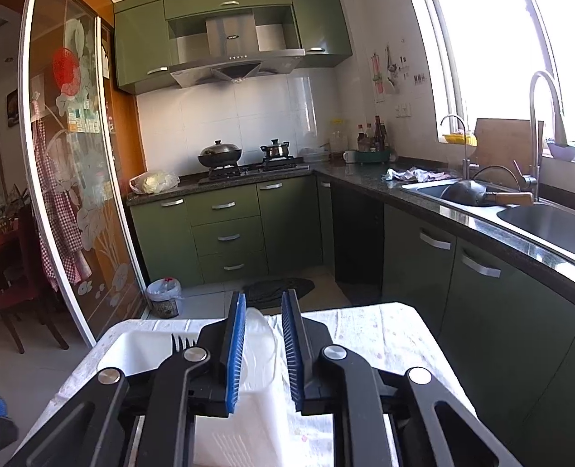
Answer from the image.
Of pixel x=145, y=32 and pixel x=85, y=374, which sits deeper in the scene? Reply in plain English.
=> Pixel x=145, y=32.
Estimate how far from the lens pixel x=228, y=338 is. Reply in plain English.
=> It's 90mm away.
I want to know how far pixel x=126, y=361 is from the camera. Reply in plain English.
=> 196mm.
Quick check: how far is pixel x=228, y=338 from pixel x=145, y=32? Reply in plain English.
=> It comes to 2233mm.
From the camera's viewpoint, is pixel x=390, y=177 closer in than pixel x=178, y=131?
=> yes
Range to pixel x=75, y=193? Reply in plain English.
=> The camera is 1060mm from pixel x=75, y=193.
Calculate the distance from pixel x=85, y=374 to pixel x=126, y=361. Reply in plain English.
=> Straight line: 267mm.
